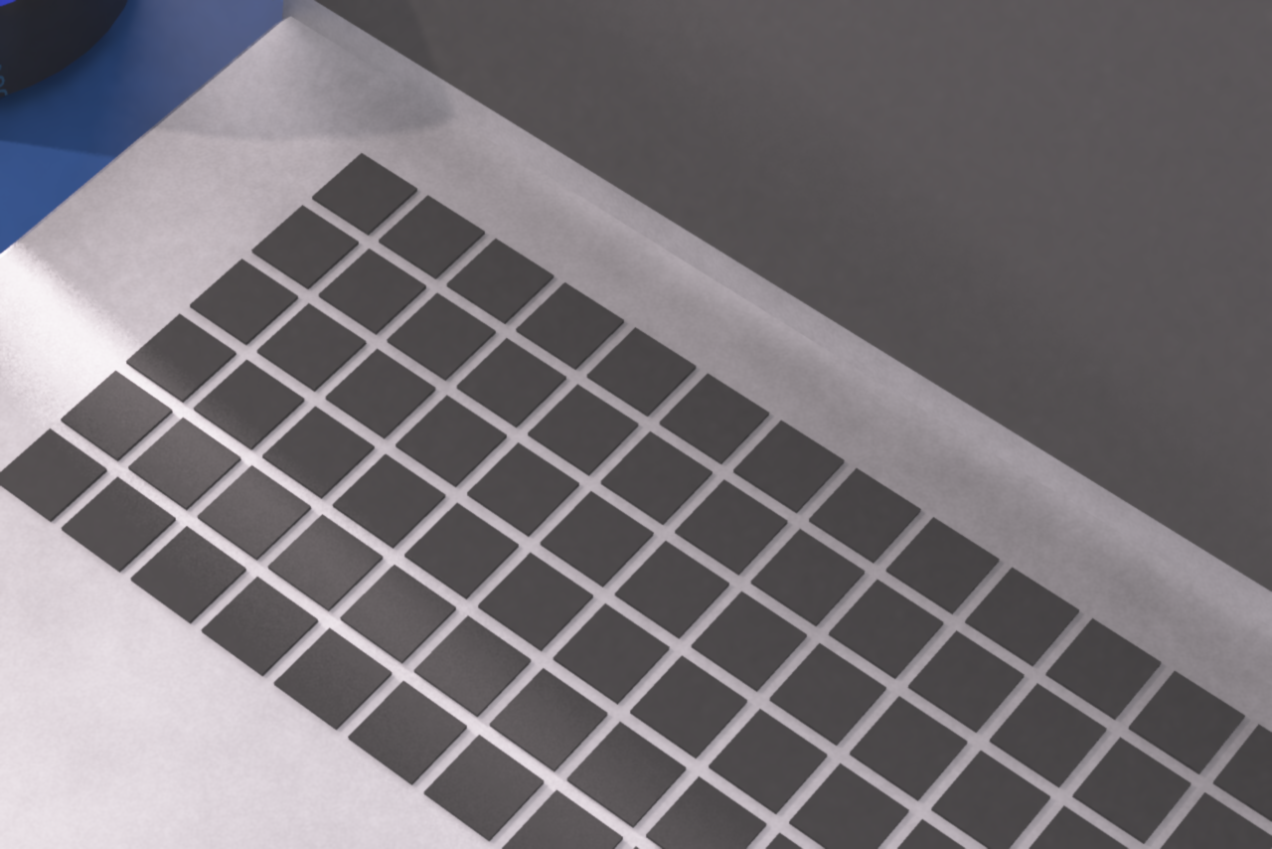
Operator: Distance of the point at (707, 370) from the lens?
Robot: 25.5 inches
Operator: What's the distance from my viewpoint to the point at (707, 659)?
Robot: 23.9 inches
Operator: How far back from the lens is the point at (1110, 151)?
Robot: 22.7 inches
Operator: Is the camera more than 20 inches away from the point at (852, 228)? True or false?
Robot: true
Operator: In this picture, how far from the camera is the point at (483, 333)?
Robot: 25.7 inches
Operator: What is the distance between the camera and the point at (408, 807)?
Robot: 23.1 inches
Operator: Distance of the point at (570, 789) from the lens?
Robot: 23.2 inches
Operator: Estimate the real-world distance between the point at (1110, 151) and the point at (570, 789).
Robot: 6.1 inches
